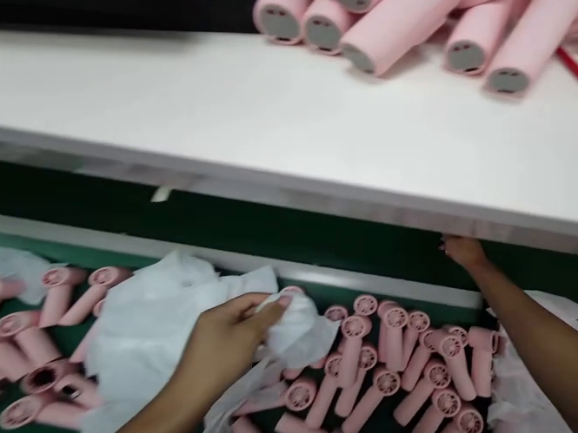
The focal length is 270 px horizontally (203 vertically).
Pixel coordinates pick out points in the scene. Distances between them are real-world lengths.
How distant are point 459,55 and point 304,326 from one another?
34.2 centimetres

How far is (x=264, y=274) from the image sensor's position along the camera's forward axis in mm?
577

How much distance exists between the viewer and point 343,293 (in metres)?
0.584

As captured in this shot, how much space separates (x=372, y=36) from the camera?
0.110m

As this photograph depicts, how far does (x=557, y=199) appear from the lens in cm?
10.5

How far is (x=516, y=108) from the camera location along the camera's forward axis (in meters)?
0.114

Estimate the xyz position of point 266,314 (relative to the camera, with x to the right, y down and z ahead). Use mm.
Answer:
(-17, 133, 335)

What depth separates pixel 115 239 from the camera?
0.726 meters

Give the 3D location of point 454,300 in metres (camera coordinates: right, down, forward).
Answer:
(0.354, 0.251, 0.563)

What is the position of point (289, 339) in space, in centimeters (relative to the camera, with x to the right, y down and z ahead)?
(0.7, 16.5, 32.7)

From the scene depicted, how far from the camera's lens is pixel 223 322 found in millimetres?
324

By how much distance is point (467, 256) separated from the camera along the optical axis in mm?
414

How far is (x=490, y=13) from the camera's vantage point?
0.345 feet
